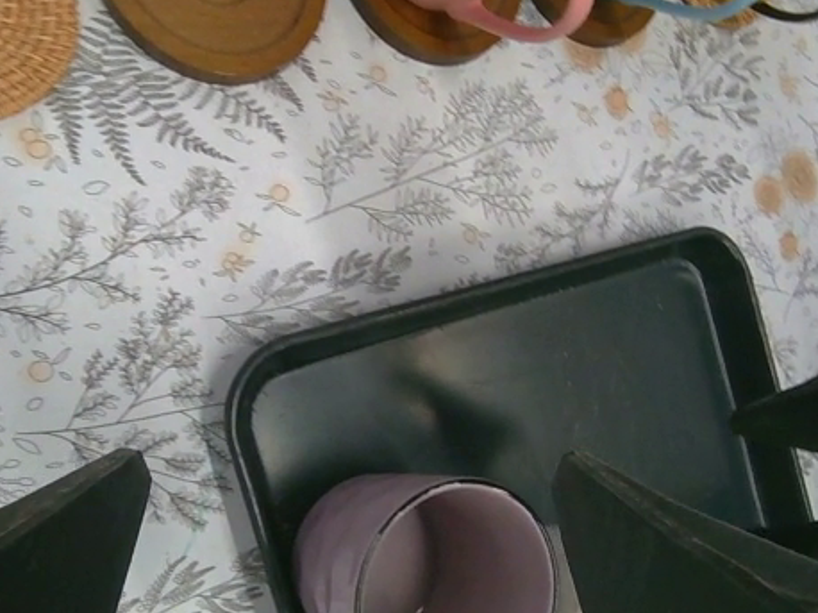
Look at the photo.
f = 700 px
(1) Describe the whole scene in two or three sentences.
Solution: A dark rectangular tray sits on a pale surface patterned with grey leaves and orange berries, and a pinkish-purple mug lies on its side in the tray. Along the top edge are round brown wooden pieces and a woven one, with parts of a pink and a blue item showing above them. Dark gripper fingers reach in from the bottom of the view.
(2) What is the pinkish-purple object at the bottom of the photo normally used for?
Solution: Holding drinks
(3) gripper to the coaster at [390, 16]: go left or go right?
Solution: right
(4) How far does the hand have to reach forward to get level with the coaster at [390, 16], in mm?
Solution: 283
